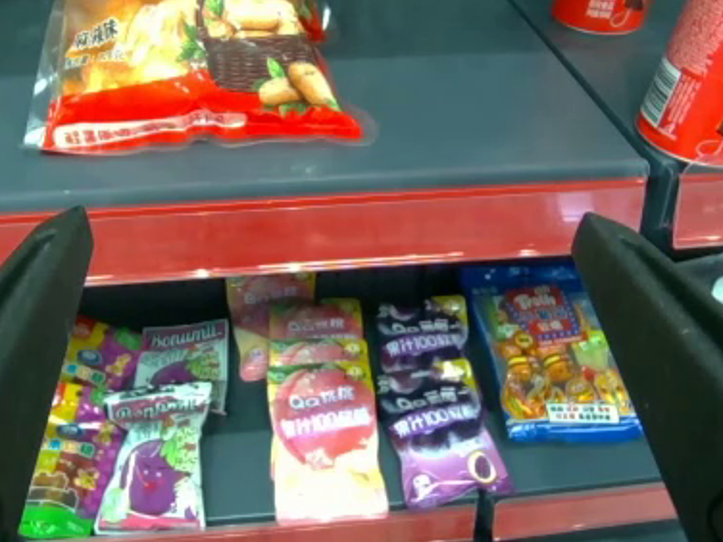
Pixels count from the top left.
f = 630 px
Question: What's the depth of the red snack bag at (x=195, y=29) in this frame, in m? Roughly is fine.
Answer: 0.32 m.

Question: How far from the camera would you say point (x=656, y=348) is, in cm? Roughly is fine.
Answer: 10 cm.

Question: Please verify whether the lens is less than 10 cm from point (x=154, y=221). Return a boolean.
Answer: False

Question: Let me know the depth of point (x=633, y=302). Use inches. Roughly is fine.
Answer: 4 in.

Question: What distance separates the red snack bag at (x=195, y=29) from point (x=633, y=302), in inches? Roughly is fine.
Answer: 11 in.

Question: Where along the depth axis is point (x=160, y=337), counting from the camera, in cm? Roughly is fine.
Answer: 72 cm.

